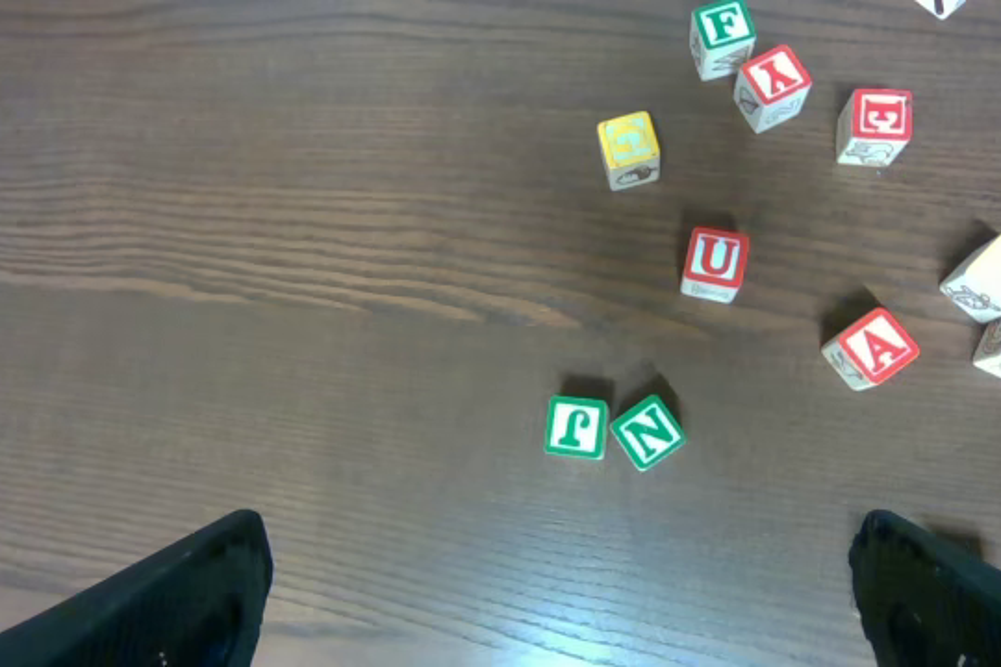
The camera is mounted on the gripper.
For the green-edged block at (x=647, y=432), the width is 2.8 cm.
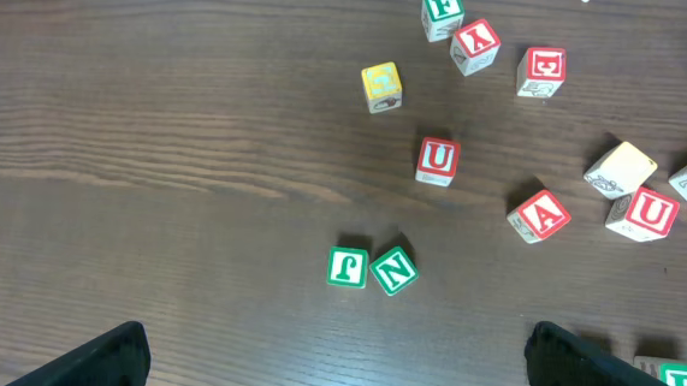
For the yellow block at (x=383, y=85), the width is 2.9 cm.
